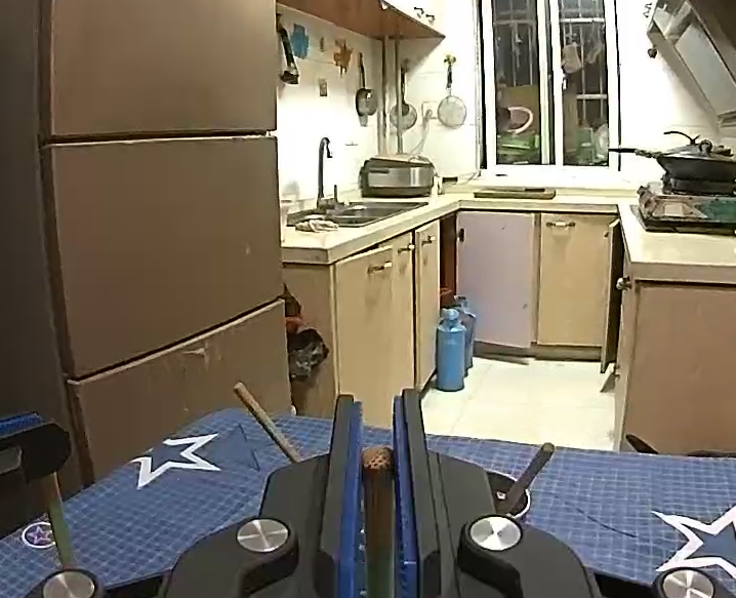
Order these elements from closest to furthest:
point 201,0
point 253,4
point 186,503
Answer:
point 186,503 → point 201,0 → point 253,4

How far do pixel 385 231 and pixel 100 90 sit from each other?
1.335m

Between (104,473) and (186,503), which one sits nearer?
(186,503)

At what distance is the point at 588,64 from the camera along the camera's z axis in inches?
124.43

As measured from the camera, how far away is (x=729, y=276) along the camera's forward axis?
4.403 ft

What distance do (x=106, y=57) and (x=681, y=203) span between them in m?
1.734

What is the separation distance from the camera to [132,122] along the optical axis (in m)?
0.898

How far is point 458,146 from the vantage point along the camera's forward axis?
3.382 m

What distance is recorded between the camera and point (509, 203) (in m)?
2.956

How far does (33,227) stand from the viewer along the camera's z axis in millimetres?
836

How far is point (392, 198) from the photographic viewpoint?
3.029 meters

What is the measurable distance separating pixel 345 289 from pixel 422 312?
78.1 cm

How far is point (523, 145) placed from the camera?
11.117 ft

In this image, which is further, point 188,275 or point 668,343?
point 668,343

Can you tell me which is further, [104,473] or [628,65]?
[628,65]

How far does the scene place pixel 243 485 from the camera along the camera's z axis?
0.670 metres

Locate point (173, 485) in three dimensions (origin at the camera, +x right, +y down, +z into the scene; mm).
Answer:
(-216, 211, 665)

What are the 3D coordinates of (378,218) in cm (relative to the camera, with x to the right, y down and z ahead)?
(4.0, -29.4, 232.6)

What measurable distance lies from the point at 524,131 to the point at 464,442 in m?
2.940

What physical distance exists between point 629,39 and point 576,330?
1.578 m

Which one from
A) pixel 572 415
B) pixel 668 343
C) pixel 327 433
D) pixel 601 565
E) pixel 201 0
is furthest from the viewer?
pixel 572 415

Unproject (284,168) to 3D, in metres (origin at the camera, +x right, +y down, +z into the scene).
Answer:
(-0.337, -0.521, 2.497)

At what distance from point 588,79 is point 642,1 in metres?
0.541
